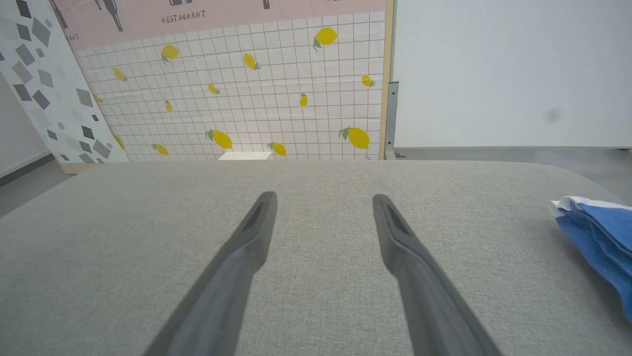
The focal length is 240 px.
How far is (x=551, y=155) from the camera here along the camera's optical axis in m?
1.024

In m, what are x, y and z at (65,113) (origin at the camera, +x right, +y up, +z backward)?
(-1.225, 0.310, -1.133)

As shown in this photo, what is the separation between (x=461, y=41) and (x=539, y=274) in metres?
0.934

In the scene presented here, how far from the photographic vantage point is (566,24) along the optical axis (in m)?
0.797

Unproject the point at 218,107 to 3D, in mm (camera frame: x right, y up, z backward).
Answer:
(-396, 282, -981)

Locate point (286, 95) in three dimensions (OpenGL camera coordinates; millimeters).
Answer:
(-115, 306, -907)

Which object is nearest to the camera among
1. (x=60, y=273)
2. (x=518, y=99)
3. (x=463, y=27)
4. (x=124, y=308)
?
(x=124, y=308)

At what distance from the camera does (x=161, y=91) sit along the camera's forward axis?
38.85 inches

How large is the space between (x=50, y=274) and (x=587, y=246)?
1.965 ft

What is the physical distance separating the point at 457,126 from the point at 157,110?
1.292 metres

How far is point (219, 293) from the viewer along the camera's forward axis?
64mm

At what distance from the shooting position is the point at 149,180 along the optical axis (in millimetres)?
458

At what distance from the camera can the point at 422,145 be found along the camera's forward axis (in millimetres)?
1115

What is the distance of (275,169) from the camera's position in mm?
457

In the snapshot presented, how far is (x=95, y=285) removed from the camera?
0.265 metres

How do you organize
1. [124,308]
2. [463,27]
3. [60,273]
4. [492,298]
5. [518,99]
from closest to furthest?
[492,298] → [124,308] → [60,273] → [463,27] → [518,99]

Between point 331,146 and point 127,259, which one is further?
point 331,146

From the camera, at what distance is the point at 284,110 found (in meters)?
0.940

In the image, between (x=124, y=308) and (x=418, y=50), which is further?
(x=418, y=50)

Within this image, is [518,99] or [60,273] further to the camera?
[518,99]

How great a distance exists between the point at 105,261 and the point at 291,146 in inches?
30.60

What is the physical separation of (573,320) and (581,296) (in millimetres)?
31

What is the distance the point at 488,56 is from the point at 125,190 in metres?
1.183
